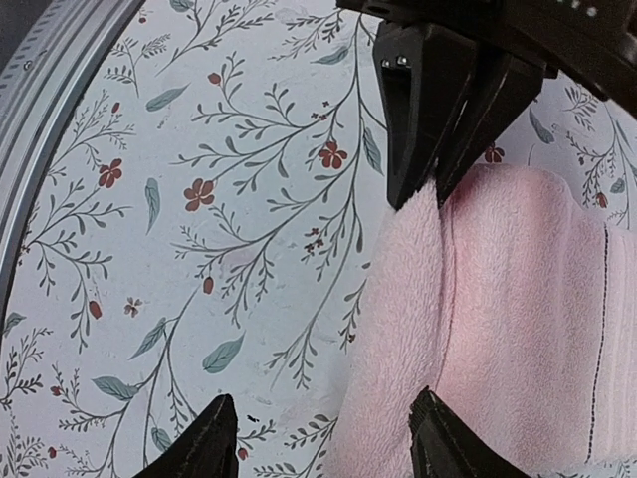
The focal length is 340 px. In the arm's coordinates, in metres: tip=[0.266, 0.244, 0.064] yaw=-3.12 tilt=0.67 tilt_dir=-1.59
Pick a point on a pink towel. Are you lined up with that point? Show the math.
Pink towel: pixel (499, 306)
Where the gripper would land if lowered vertically: (320, 377)
Gap right in the picture ≈ 0.083 m
Gap up in the picture ≈ 0.028 m
Picture right, in the arm's axes = (cos(yaw), sin(yaw)) = (cos(-3.12), sin(-3.12)) = (-1.000, -0.022)
Picture up, in the arm's axes = (-sin(yaw), cos(yaw)) = (0.022, -1.000)
Move = gap right × picture right + gap up × picture up = 0.083 × (-1.000, -0.022) + 0.028 × (0.022, -1.000) = (-0.082, -0.030) m
Goal = tip + move = (0.266, 0.244) + (-0.082, -0.030) = (0.184, 0.214) m
Length of the move = √((-0.082)² + (-0.030)²) = 0.087 m
Lined up (within 0.02 m)? 0.087 ≥ 0.02, so no
